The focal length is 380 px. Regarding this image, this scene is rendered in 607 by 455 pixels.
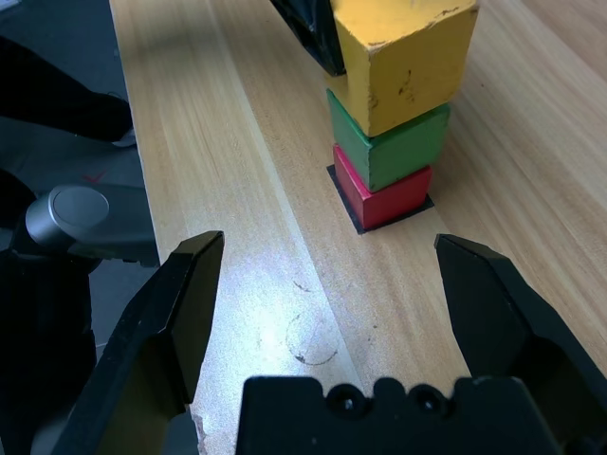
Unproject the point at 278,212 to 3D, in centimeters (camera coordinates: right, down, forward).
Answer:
(-1.3, -0.9, 23.9)

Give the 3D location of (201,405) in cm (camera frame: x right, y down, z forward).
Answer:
(-5.1, 9.4, 19.6)

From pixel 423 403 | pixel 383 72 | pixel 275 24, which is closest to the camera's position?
pixel 423 403

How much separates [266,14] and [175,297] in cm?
30.7

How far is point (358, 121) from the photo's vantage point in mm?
151

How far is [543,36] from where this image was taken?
0.856 ft

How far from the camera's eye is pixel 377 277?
0.21m

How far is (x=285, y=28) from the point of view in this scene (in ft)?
1.01

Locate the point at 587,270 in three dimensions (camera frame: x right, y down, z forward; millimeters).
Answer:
(151, 22, 193)

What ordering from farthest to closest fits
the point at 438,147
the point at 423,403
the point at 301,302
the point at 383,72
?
the point at 301,302, the point at 438,147, the point at 383,72, the point at 423,403

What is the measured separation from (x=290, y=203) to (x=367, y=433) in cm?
19.2

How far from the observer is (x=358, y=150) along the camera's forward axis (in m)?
0.17

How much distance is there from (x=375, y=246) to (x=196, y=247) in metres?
0.13

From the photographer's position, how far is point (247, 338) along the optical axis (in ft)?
0.68

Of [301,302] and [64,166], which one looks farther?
[64,166]

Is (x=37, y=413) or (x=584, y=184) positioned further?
(x=37, y=413)

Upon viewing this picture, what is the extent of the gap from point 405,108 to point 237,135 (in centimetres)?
15.5

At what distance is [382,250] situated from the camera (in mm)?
217

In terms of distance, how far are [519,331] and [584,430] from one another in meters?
0.02

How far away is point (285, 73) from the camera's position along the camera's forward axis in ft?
0.95

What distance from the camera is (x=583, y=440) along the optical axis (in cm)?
6.0
